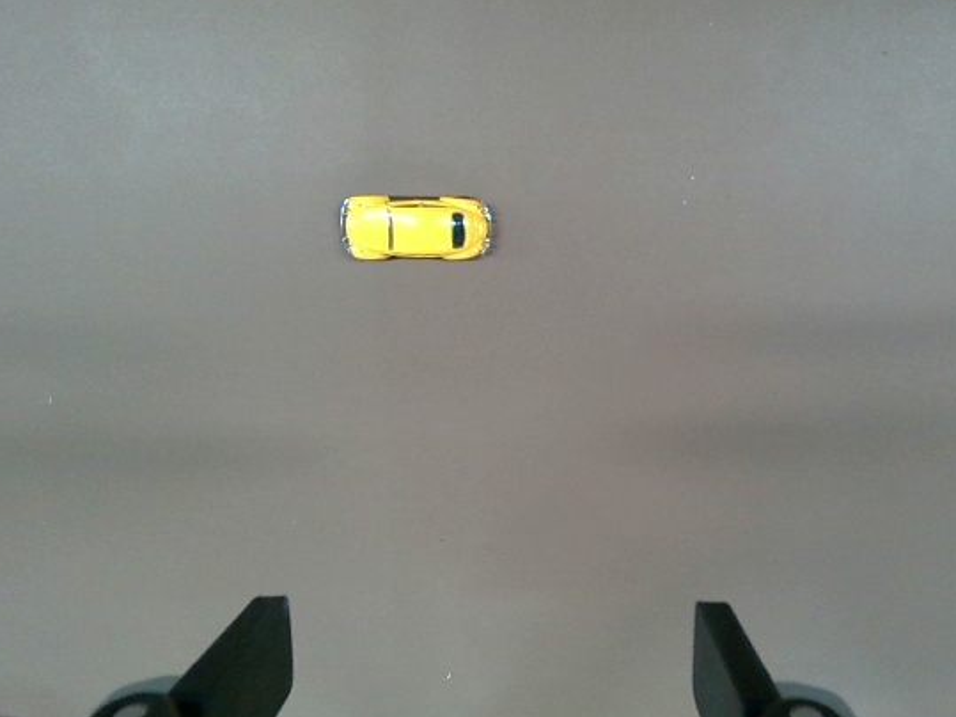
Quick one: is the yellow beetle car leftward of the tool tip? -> Yes
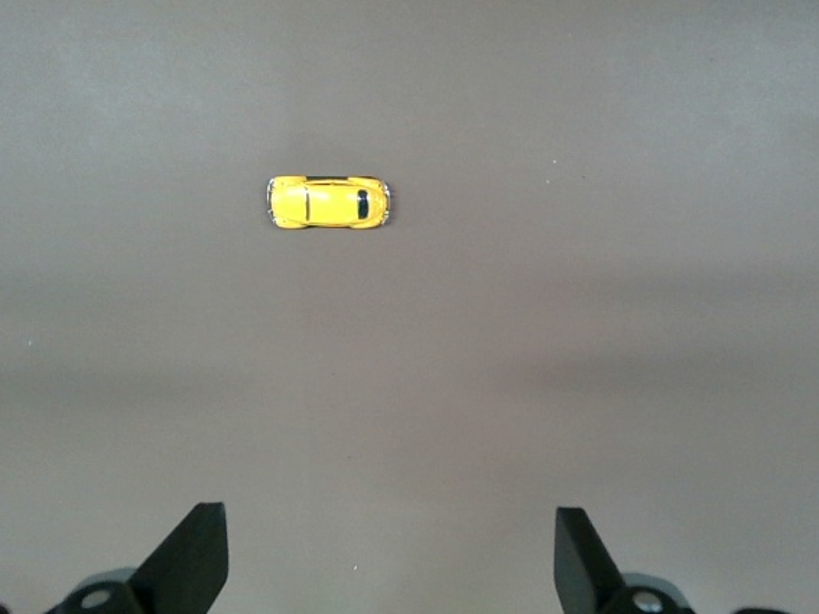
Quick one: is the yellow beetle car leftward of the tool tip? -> Yes
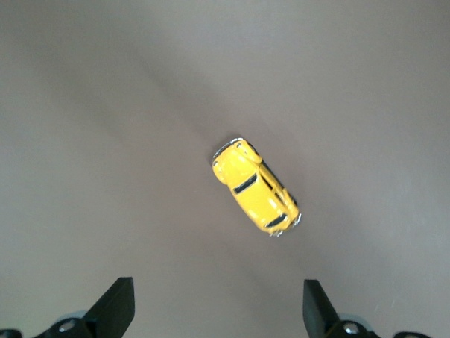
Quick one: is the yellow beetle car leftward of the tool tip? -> No
